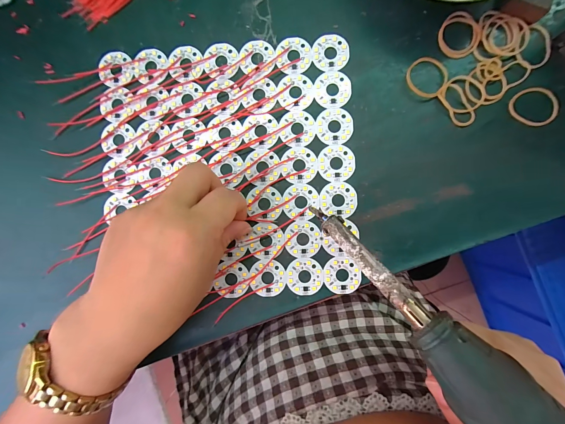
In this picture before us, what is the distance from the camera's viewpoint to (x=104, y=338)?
15.2cm

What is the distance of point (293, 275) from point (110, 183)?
0.573 feet

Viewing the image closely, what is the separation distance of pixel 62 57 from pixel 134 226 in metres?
0.20

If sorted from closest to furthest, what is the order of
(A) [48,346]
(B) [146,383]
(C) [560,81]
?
1. (A) [48,346]
2. (C) [560,81]
3. (B) [146,383]

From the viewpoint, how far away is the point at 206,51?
0.751ft

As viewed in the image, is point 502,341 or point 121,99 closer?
point 502,341

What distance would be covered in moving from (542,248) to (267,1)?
84.2 centimetres

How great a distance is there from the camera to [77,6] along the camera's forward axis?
23.1cm

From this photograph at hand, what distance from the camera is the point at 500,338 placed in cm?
17.1

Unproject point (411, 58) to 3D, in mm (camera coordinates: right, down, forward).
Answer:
(106, -127, 221)

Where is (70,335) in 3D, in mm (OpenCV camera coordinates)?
(-121, 71, 153)

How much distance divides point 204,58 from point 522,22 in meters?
0.26

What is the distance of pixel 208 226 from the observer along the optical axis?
160 millimetres

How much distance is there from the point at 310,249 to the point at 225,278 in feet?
0.25

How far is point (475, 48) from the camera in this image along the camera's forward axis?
218mm

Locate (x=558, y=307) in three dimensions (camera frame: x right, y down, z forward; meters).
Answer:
(0.686, 0.238, 0.666)

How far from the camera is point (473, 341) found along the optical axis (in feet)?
0.46

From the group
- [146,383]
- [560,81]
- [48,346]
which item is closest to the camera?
[48,346]

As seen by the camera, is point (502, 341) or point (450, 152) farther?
point (450, 152)

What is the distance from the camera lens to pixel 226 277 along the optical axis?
22.5 centimetres

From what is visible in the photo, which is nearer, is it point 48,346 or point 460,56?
point 48,346

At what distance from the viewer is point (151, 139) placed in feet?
0.75

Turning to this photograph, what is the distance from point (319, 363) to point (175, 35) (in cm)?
33.2
